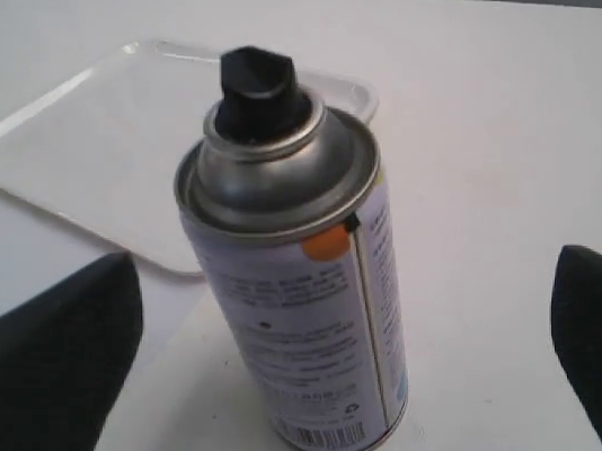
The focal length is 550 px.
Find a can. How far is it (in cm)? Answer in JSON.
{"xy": [306, 303], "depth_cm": 15.0}
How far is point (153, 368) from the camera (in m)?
0.26
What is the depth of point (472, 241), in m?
0.30
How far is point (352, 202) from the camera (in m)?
0.14
